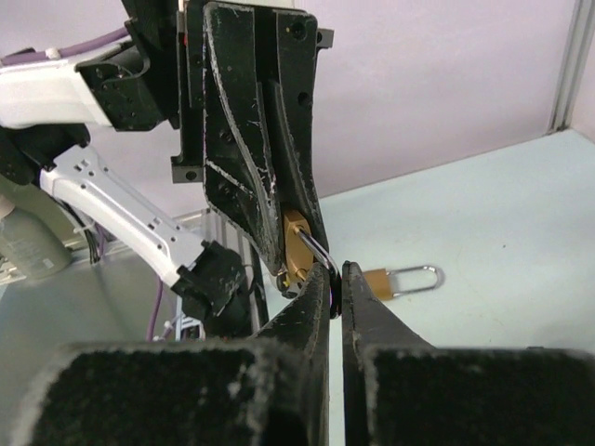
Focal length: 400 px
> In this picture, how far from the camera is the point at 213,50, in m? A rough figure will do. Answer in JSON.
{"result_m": 0.18}
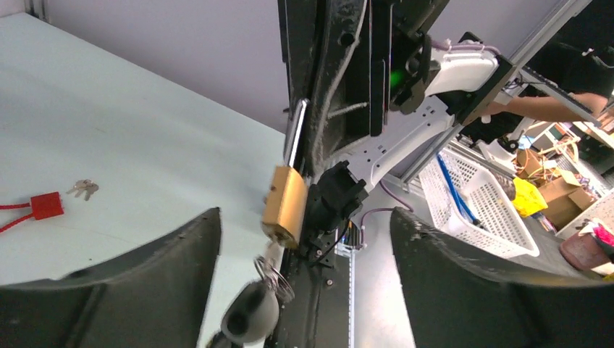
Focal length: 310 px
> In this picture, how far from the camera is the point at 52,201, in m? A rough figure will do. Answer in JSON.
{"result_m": 0.42}
